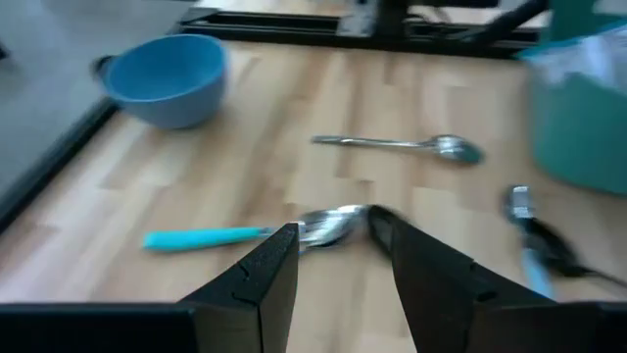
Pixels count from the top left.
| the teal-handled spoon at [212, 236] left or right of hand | Left |
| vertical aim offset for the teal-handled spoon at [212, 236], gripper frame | 10.0 cm down |
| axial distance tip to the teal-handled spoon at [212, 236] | 17.0 cm |
